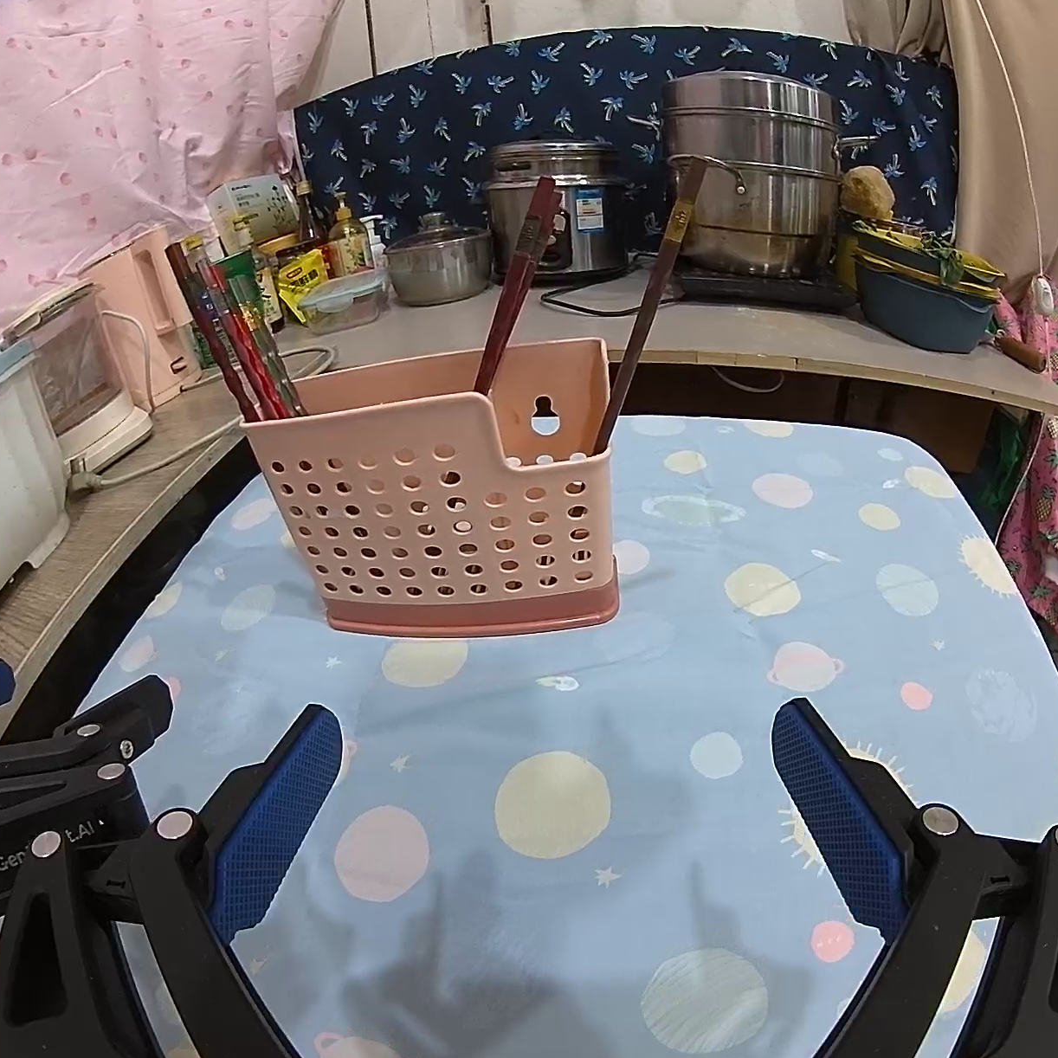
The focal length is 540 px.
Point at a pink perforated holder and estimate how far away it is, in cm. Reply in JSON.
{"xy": [436, 512], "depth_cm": 25.6}
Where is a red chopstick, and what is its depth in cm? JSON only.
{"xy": [533, 239], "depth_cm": 20.9}
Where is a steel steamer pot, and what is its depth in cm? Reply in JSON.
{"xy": [764, 211], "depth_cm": 59.0}
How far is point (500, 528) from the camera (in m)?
0.264
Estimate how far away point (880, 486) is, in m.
0.382
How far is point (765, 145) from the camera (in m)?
0.523
